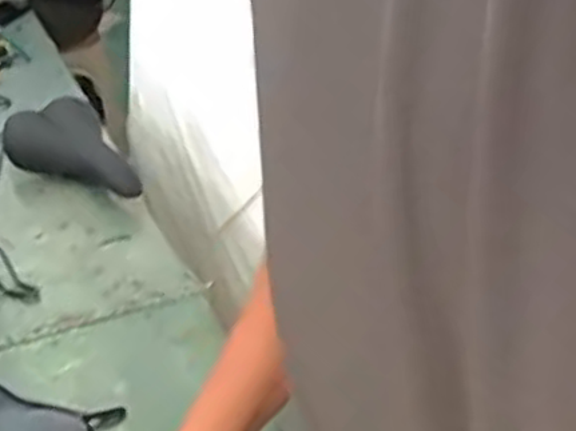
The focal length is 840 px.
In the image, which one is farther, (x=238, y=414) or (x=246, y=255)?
(x=246, y=255)

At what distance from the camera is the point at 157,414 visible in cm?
94.1

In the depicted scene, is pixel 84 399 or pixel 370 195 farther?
pixel 84 399

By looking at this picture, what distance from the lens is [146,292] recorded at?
43.78 inches

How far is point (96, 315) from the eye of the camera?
108.6 centimetres

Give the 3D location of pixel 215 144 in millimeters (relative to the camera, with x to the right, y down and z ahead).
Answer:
(-120, -117, 1410)

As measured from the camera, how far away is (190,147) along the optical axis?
1466 mm

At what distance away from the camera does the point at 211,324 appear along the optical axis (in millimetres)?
1036

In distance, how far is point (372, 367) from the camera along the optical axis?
28.6 cm

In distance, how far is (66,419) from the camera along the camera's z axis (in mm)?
912

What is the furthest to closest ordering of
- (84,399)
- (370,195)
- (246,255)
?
(246,255), (84,399), (370,195)

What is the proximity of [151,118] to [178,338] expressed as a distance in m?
0.626

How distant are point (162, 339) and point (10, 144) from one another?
0.469 meters

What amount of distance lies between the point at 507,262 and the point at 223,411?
417mm

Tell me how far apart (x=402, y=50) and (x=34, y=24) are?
1.674 meters

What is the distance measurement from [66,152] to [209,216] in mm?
264

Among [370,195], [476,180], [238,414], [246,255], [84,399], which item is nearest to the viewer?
[476,180]

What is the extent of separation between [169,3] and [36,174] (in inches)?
14.89

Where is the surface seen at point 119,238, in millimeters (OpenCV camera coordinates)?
(-241, 33, 1210)

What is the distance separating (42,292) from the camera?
3.671 feet

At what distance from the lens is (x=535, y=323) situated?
0.215 metres

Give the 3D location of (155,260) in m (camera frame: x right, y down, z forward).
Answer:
(-0.182, 0.063, 1.165)

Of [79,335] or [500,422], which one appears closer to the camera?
[500,422]
